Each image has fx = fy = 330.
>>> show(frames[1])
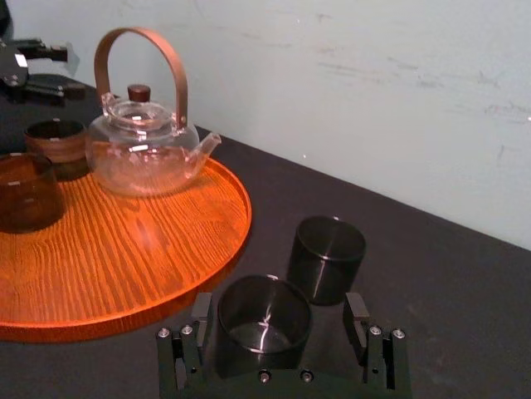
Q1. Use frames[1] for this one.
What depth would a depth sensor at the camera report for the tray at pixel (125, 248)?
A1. Around 13.2 inches

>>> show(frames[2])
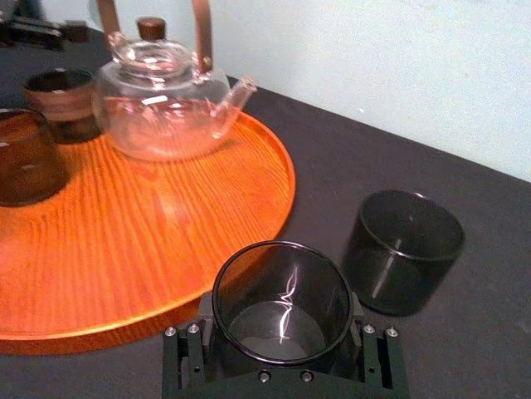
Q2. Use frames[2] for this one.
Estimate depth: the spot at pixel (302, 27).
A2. Around 17.3 inches

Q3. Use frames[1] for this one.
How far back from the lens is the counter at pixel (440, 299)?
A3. Around 13.1 inches

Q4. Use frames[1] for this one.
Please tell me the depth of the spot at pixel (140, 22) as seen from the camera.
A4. Around 24.6 inches

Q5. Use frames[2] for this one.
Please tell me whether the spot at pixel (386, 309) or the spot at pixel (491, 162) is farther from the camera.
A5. The spot at pixel (491, 162)

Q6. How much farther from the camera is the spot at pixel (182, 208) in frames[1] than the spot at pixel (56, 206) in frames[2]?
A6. 4.8 inches

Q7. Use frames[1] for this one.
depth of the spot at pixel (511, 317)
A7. Around 12.7 inches

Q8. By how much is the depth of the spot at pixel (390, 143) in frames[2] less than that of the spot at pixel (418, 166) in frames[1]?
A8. 2.6 inches

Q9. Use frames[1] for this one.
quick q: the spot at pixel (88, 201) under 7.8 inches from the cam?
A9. No

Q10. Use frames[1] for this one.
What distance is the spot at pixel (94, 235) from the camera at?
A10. Around 13.6 inches

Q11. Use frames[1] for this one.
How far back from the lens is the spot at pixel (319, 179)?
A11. Around 20.3 inches

